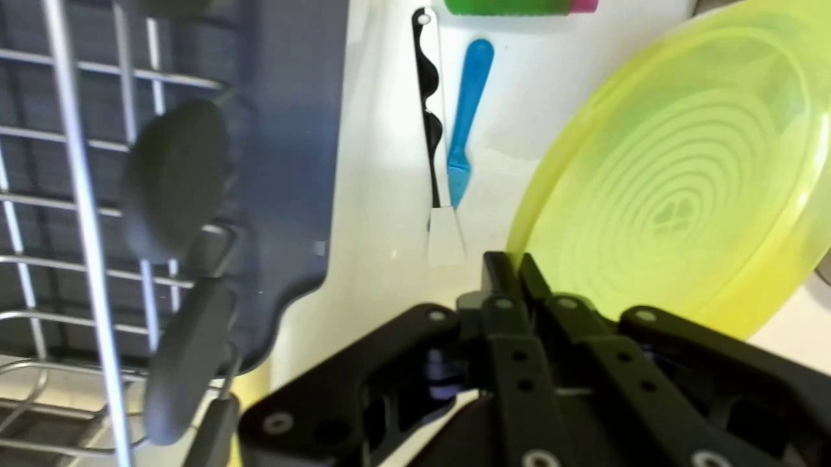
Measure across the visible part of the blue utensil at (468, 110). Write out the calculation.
Real size ≈ 13.4 cm
Opposite edges: (451, 198), (482, 39)
Size in pixels = √((482 - 451)² + (198 - 39)²) = 162 px
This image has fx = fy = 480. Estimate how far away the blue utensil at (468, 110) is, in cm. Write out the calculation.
Distance = focal length × real size / size in pixels = 480 × 13.4 / 162 = 39.7 cm
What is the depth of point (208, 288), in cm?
16.2
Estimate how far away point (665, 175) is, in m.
0.18
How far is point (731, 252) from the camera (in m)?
0.22
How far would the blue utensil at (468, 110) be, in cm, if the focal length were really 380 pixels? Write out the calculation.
Distance = focal length × real size / size in pixels = 380 × 13.4 / 162 = 31.4 cm
